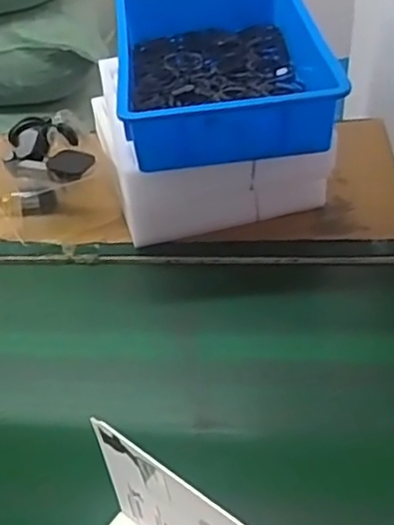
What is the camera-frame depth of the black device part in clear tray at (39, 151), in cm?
97.3
